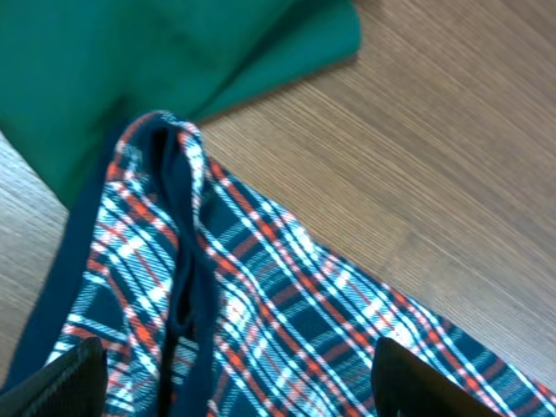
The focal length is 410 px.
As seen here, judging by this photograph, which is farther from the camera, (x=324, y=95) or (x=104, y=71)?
(x=324, y=95)

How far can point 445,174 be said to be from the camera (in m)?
0.295

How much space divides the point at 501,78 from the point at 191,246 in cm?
26.1

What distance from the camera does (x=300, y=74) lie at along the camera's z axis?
0.257 meters

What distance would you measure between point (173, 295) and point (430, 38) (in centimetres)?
25.0

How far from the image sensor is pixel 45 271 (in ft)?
0.720

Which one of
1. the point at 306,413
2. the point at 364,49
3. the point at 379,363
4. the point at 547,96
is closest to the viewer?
the point at 379,363

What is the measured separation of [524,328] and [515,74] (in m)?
0.188

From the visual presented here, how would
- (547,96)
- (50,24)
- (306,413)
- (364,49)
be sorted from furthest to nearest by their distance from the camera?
(547,96) → (364,49) → (306,413) → (50,24)

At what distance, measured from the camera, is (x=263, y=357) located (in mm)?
247

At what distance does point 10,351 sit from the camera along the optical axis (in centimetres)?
21.3

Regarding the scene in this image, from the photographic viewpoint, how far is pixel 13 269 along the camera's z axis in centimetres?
21.5

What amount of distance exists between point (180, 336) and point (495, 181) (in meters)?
0.245

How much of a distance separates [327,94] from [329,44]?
0.032m

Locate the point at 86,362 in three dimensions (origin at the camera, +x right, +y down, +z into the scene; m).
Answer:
(-0.039, 0.032, 0.080)

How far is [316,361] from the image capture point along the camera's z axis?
0.857ft

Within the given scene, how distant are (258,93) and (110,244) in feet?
0.415

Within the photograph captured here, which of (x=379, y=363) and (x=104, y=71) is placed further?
(x=104, y=71)

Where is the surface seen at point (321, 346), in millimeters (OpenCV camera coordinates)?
(28, 89, 263)

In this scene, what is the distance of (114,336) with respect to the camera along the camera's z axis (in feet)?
0.643

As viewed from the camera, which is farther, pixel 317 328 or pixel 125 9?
pixel 317 328

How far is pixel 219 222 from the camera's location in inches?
9.75

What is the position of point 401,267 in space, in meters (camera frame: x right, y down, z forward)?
(0.083, 0.040, 0.282)
